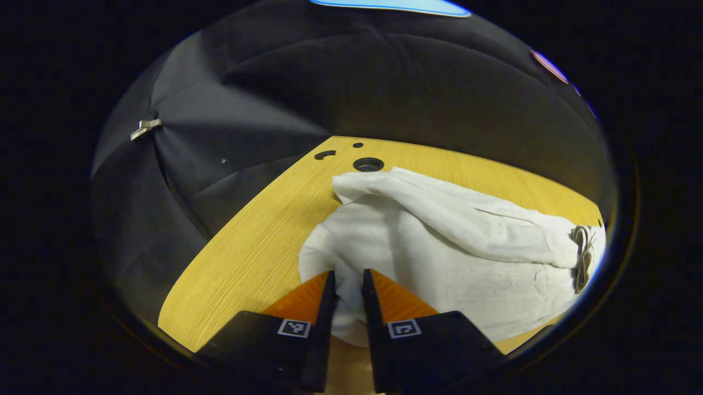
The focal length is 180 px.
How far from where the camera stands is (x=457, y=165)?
292mm

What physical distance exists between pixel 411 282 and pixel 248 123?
0.470m

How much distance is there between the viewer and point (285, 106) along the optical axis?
33.5 cm

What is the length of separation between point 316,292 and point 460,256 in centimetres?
14.0

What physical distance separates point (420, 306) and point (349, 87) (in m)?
0.368

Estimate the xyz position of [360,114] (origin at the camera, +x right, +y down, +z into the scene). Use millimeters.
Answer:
(19, -209, 330)

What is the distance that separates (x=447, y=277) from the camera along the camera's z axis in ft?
0.419

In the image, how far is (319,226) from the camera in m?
0.195

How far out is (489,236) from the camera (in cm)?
14.3

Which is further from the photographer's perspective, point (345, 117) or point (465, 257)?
point (345, 117)

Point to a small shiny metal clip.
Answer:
(145, 128)

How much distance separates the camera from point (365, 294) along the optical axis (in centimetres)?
11.0

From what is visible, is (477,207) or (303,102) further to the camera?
(303,102)

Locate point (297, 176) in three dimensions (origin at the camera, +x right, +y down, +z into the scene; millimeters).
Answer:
(-93, -48, 292)

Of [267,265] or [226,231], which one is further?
[226,231]

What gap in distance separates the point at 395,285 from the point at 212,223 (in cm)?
56.8

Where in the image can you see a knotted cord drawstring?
(582, 255)

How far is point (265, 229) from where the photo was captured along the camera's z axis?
198 mm

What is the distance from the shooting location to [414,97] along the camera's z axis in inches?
9.81

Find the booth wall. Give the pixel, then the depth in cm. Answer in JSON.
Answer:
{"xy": [263, 109], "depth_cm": 32.6}
